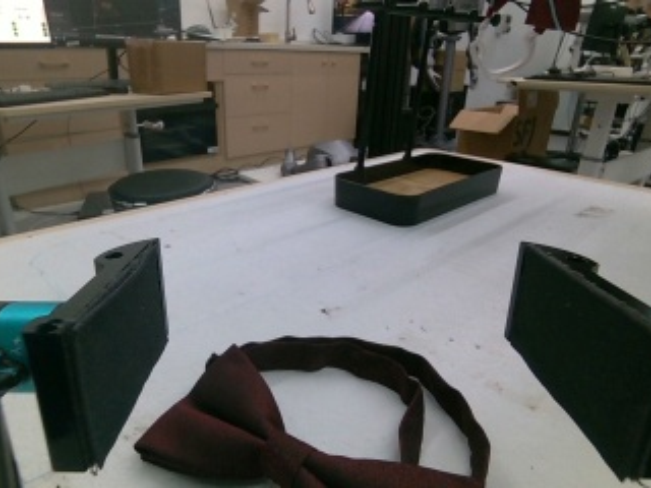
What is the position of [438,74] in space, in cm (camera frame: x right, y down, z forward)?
(87.3, -132.6, 350.9)

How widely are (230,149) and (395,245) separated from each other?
107.29 inches

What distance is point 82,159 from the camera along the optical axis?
1.763 meters

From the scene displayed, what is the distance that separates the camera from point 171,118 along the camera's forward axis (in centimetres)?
262.8

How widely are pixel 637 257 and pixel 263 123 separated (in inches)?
112.85

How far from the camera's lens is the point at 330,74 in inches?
129.02

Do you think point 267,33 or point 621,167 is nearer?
point 621,167

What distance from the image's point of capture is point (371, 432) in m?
0.188

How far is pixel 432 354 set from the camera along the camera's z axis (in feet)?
0.787

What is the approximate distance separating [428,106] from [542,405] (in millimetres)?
3595

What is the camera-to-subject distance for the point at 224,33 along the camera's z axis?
2845 mm

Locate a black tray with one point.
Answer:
[416,200]

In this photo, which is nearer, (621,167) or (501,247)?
(501,247)

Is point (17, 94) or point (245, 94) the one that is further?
point (245, 94)

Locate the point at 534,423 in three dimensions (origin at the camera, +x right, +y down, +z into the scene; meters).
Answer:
(0.090, 0.078, 0.198)

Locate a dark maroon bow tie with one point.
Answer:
(310,428)

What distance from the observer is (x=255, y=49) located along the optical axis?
2.810m

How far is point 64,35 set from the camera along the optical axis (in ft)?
5.075

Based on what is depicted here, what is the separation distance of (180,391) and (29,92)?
1.492 meters
